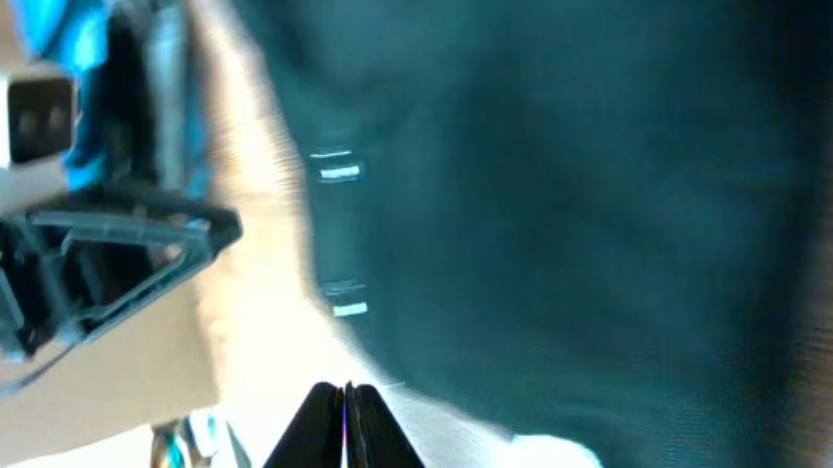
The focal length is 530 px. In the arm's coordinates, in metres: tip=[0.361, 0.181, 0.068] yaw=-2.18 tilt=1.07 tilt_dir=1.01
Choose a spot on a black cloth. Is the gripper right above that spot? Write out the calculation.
Black cloth: at (562, 78)
Where the gripper would land: (557, 318)
Error right in the picture ≈ -0.011 m
Error up in the picture ≈ 0.051 m
Picture right, in the arm's axes = (cos(yaw), sin(yaw)) = (cos(-2.18), sin(-2.18)) = (-0.572, -0.820)
Picture up, in the arm's axes = (-sin(yaw), cos(yaw)) = (0.820, -0.572)
Move = error right * picture right + error up * picture up = -0.011 * (-0.572, -0.820) + 0.051 * (0.820, -0.572) = (0.048, -0.020) m
Goal = tip + move = (0.361, 0.181) + (0.048, -0.020) = (0.409, 0.161) m
Length of the move = sqrt(0.048^2 + (-0.020)^2) = 0.052 m
Lined up (within 0.02 m)? 0.052 >= 0.02, so no
